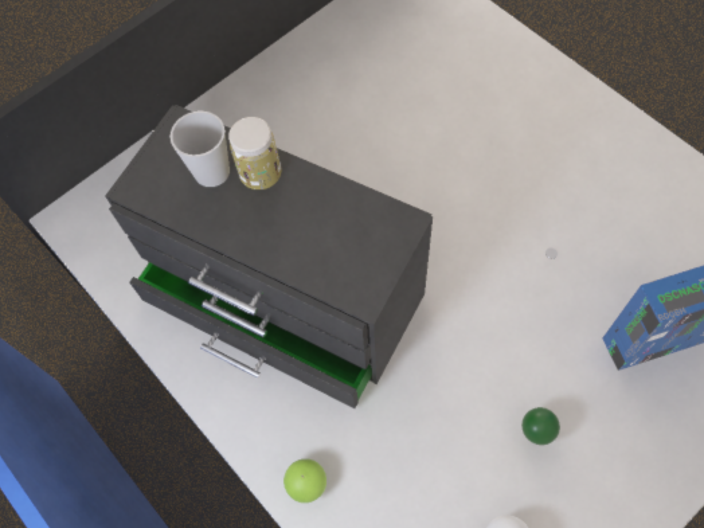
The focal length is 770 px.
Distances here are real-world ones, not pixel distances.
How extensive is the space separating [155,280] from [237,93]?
0.43 m

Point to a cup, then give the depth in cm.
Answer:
(200,140), 108.7 cm

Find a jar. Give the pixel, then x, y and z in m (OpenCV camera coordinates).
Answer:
(254,152), at (-0.128, -0.147, 1.011)

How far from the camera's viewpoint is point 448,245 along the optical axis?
53.00 inches

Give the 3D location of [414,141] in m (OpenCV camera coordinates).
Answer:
(0.116, -0.228, 1.442)

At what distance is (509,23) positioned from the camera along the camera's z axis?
5.098ft

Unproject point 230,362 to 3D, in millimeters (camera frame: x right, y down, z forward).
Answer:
(-193, 156, 1216)

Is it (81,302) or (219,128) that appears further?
(81,302)

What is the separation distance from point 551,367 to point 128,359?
111.3 centimetres

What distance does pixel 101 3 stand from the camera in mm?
2441

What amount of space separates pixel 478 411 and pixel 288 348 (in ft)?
1.06

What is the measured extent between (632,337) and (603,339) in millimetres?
108

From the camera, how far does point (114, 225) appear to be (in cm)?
139.3

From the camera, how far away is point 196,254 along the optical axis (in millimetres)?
1082

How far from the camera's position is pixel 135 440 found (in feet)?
6.00

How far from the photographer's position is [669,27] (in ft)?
7.53

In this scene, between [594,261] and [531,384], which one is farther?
[594,261]

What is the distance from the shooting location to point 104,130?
4.549 ft

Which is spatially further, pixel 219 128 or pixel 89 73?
pixel 89 73
